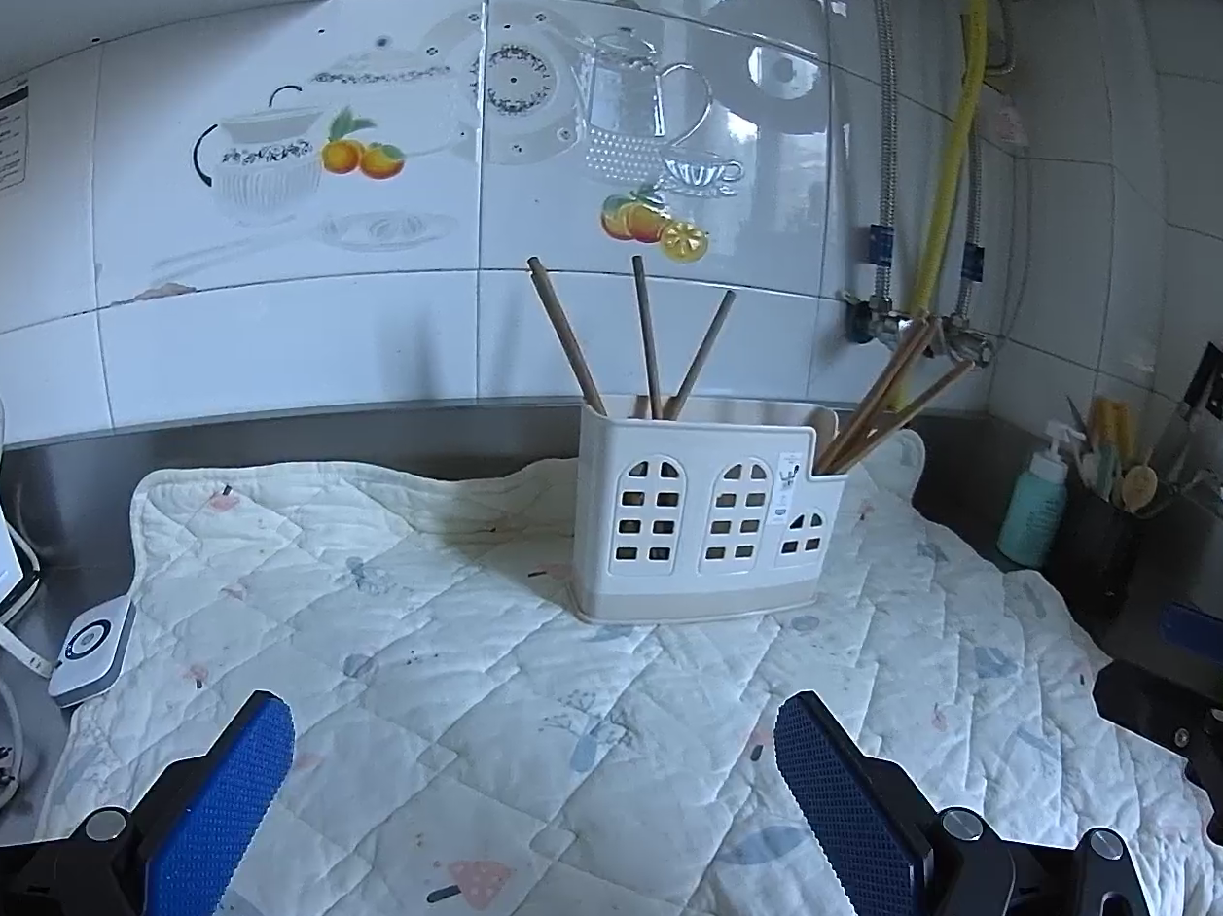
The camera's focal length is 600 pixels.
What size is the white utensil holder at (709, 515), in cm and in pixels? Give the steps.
True span ≈ 15.4 cm
Opposite edges: (707, 619), (710, 398)
Span in the image = √((710 - 707)² + (619 - 398)²) = 221 px
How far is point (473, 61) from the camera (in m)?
0.36
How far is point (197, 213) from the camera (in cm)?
36.9
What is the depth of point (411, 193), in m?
0.41
